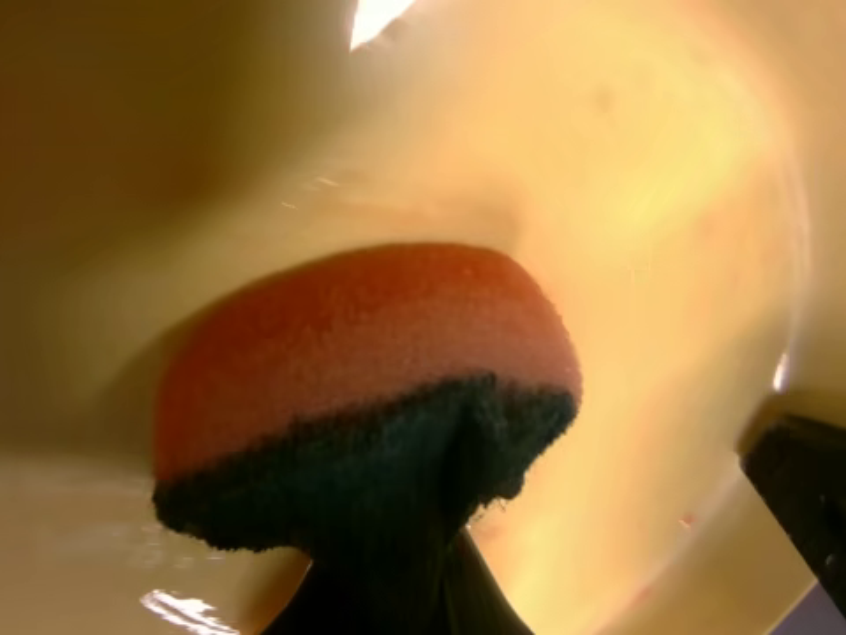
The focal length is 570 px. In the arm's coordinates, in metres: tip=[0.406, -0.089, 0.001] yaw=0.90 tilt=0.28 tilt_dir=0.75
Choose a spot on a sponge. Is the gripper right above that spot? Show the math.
Sponge: pixel (358, 353)
Spot straight below the gripper: (383, 500)
Gap right in the image ≈ -0.005 m
Gap up in the image ≈ 0.035 m
Image right, in the arm's axes = (cos(yaw), sin(yaw)) = (cos(0.90), sin(0.90)) = (0.622, 0.783)
Image up, in the arm's axes = (-sin(yaw), cos(yaw)) = (-0.783, 0.622)
Move = gap right × image right + gap up × image up = -0.005 × (0.622, 0.783) + 0.035 × (-0.783, 0.622) = (-0.031, 0.018) m
Target = tip + move = (0.406, -0.089) + (-0.031, 0.018) = (0.375, -0.071) m
Length of the move = √((-0.031)² + 0.018²) = 0.036 m
Lined up (within 0.02 m)? 0.036 ≥ 0.02, so no
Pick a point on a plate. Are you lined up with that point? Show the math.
Plate: pixel (626, 210)
Spot straight below the gripper: (383, 500)
Gap right in the image ≈ 0.038 m
Gap up in the image ≈ 0.049 m
Image right, in the arm's axes = (cos(yaw), sin(yaw)) = (cos(0.90), sin(0.90)) = (0.622, 0.783)
Image up, in the arm's axes = (-sin(yaw), cos(yaw)) = (-0.783, 0.622)
Move = gap right × image right + gap up × image up = 0.038 × (0.622, 0.783) + 0.049 × (-0.783, 0.622) = (-0.015, 0.060) m
Target = tip + move = (0.406, -0.089) + (-0.015, 0.060) = (0.391, -0.029) m
Length of the move = √((-0.015)² + 0.060²) = 0.062 m
Lined up (within 0.02 m)? 0.062 ≥ 0.02, so no
